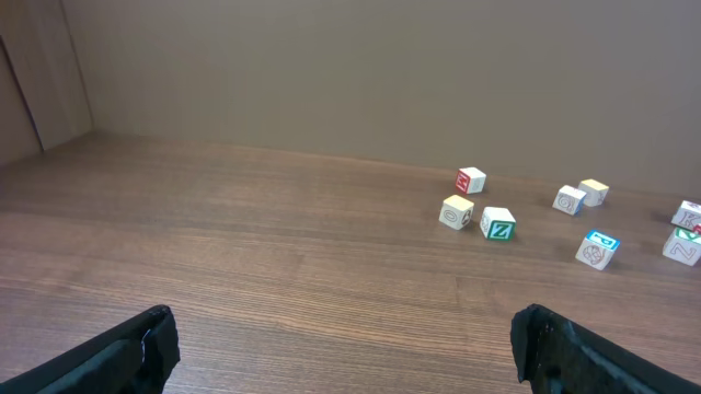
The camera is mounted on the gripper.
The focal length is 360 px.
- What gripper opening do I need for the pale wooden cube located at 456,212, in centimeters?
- 3.7 cm
